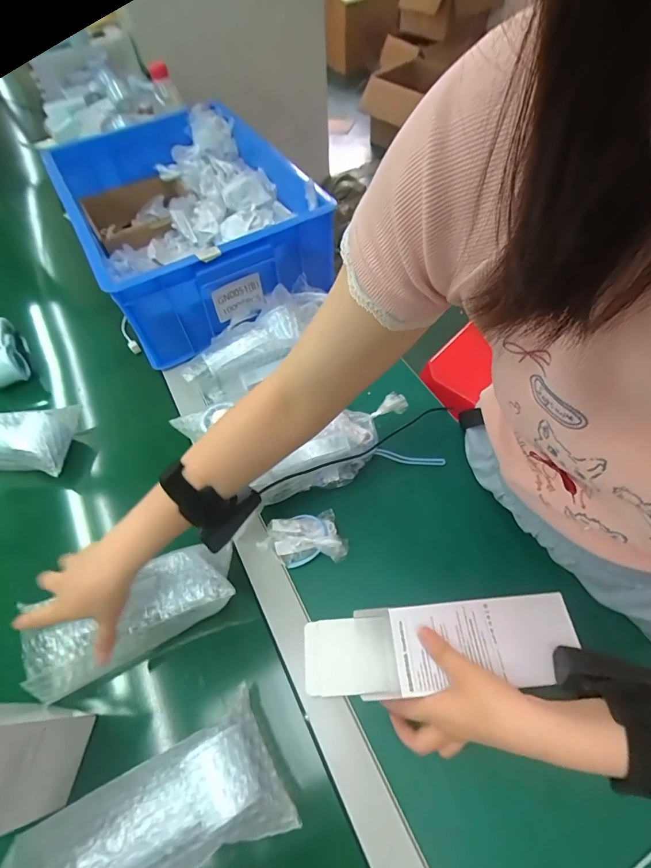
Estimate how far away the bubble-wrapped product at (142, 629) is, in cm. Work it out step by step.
Edge pixels: (26, 676), (230, 564)
True size ≈ 23.9 cm
Apparent size = √((230 − 26)² + (676 − 564)²) = 233 px
Focal length ≈ 410 px
Distance from the camera = focal length × true size / apparent size = 410 × 23.9 / 233 = 42.1 cm
